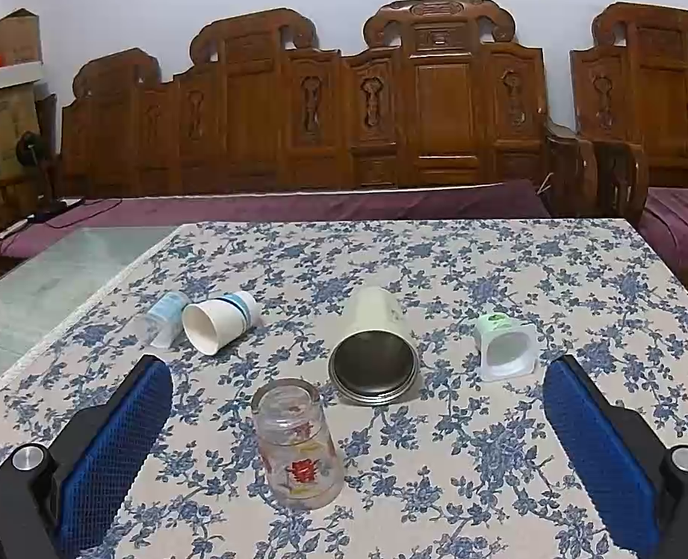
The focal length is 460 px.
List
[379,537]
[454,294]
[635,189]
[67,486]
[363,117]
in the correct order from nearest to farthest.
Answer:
[67,486], [379,537], [454,294], [635,189], [363,117]

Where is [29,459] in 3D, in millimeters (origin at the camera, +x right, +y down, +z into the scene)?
(-61, 36, 69)

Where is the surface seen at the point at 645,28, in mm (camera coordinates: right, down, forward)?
(1057, -847, 1170)

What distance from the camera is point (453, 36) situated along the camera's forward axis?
1.373 metres

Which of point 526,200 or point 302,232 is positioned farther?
point 526,200

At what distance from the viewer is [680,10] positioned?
1096 millimetres

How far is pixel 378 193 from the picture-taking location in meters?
1.486

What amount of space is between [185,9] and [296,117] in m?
0.700

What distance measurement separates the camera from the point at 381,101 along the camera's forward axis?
1.494m

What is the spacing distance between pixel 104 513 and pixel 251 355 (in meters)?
0.503

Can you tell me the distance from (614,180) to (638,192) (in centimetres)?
12.1

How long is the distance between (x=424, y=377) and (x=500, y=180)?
1131mm

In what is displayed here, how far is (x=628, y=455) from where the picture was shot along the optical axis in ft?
0.236

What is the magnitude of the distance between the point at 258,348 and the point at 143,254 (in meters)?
0.464

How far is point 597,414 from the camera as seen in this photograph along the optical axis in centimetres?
8.6

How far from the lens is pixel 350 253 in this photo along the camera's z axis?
0.816 metres

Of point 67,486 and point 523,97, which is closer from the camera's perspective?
point 67,486

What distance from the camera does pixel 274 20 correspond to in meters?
1.489

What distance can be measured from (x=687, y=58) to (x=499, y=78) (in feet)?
2.432

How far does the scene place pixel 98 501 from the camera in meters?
0.076

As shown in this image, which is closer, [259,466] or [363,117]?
[259,466]

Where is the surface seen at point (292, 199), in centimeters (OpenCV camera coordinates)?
(-17.4, -26.6, 152.6)

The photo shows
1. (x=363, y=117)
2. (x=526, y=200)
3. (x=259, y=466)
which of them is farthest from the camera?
(x=363, y=117)
